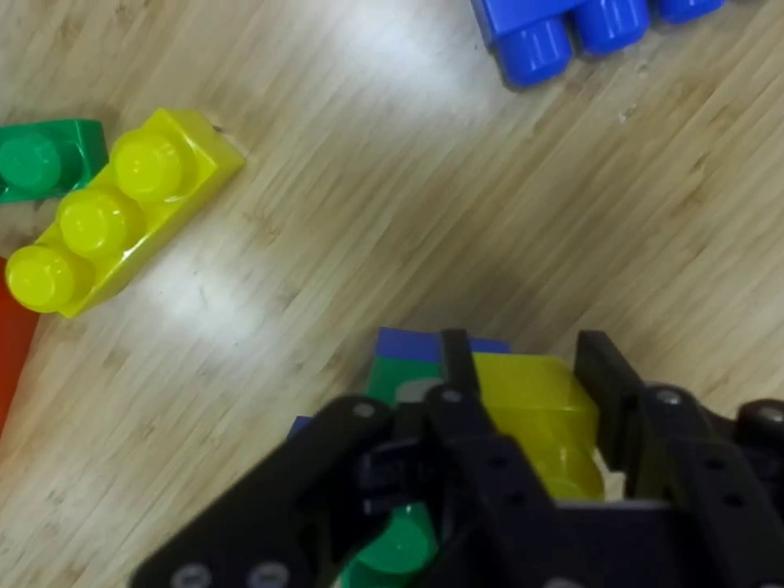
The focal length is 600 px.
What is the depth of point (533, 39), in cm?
22.9
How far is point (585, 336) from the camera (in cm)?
16.4
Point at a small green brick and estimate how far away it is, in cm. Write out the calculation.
Position in the image: (24, 162)
Edge pixels: (9, 126), (17, 201)
Span in the image = sqrt((17 - 9)^2 + (201 - 126)^2) = 75 px
Physical span ≈ 3.1 cm
Distance = focal length * physical span / span in the image = 600 * 3.1 / 75 = 24.8 cm
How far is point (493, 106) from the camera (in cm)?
26.1
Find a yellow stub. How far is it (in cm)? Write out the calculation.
Position in the image: (176, 162)
Edge pixels: (27, 307), (209, 123)
Span in the image = sqrt((209 - 27)^2 + (307 - 123)^2) = 259 px
Physical span ≈ 10.2 cm
Distance = focal length * physical span / span in the image = 600 * 10.2 / 259 = 23.6 cm
